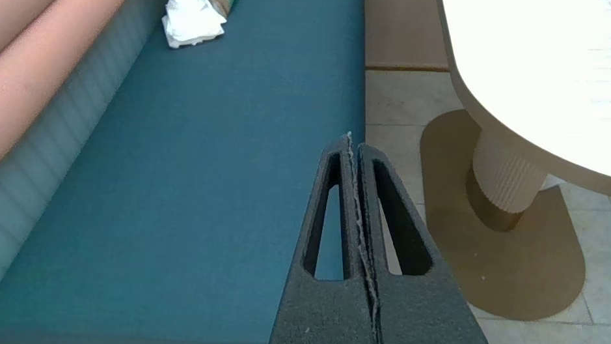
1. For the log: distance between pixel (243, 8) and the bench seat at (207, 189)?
About 60.4 cm.
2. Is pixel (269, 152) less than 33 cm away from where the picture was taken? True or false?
False.
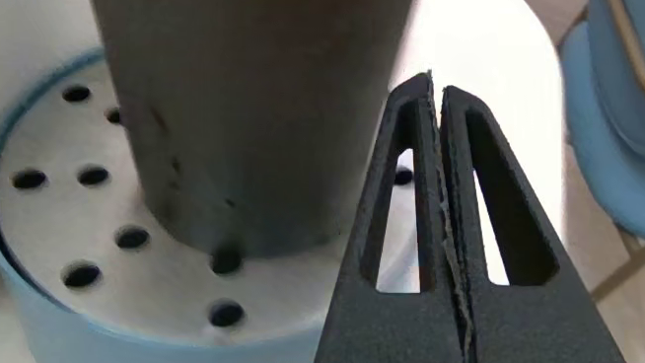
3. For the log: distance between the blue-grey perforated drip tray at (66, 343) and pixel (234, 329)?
About 4.7 cm.
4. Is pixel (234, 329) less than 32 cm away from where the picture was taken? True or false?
True.
